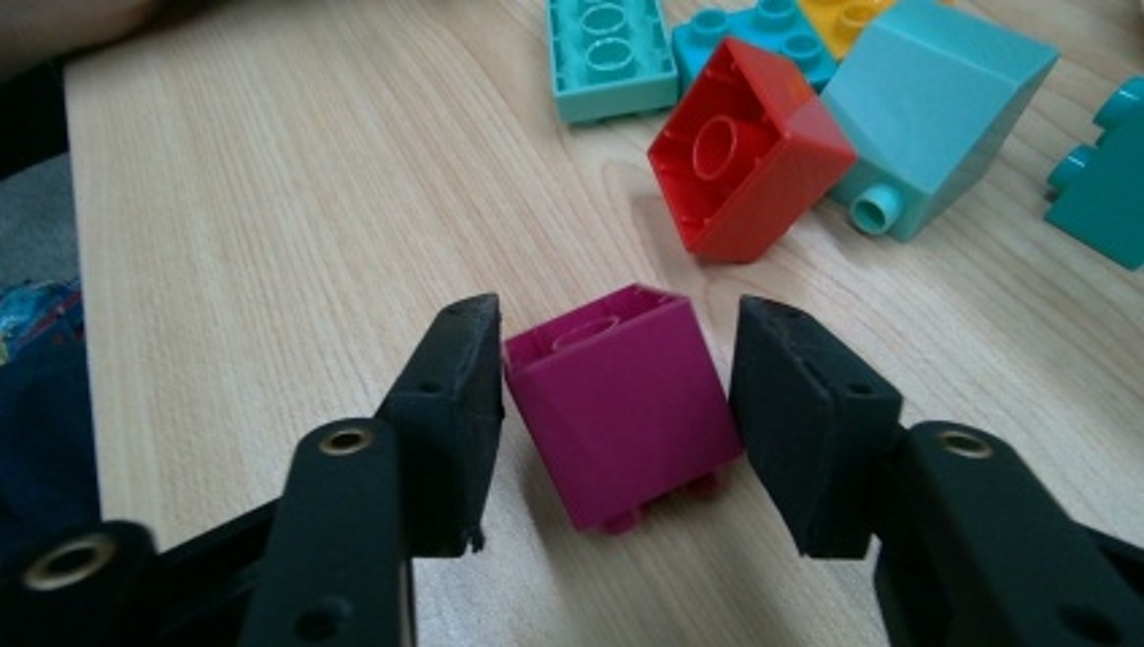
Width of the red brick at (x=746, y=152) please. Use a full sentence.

The physical width of the red brick at (x=746, y=152) comes out to 37 mm.

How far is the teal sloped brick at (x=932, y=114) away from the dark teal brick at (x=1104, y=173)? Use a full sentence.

The actual distance between the teal sloped brick at (x=932, y=114) and the dark teal brick at (x=1104, y=173) is close to 33 mm.

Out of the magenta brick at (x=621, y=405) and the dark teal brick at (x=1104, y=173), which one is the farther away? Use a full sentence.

Of the magenta brick at (x=621, y=405) and the dark teal brick at (x=1104, y=173), the one sitting further away is the dark teal brick.

